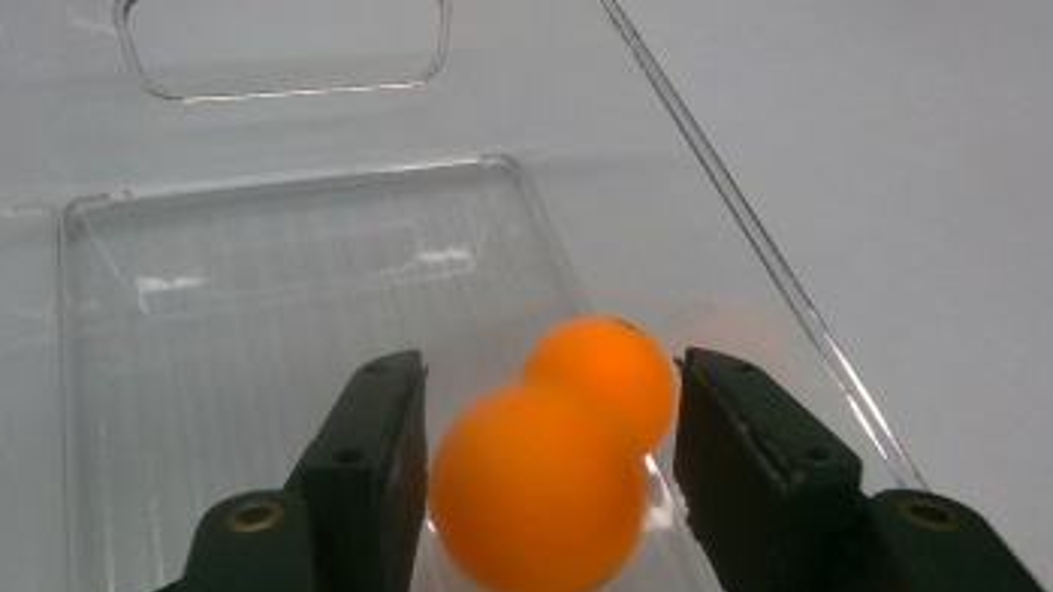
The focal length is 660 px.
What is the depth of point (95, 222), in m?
0.201
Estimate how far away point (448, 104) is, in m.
0.252
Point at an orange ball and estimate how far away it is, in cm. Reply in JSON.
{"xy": [535, 490], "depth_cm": 8.5}
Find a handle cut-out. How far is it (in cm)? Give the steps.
Location: (279, 52)
Edge pixels: (125, 51), (445, 51)
Span in pixels = 445 - 125 = 320 px
True span: about 11.9 cm
Depth = focal length * true span / span in pixels = 660 * 11.9 / 320 = 24.5 cm
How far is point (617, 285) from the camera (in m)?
0.225
